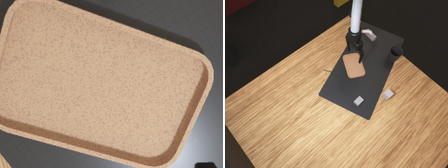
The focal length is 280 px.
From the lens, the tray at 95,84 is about 0.228 m away.
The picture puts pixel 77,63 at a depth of 0.222 m.
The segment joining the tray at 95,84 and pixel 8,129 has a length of 0.077 m.
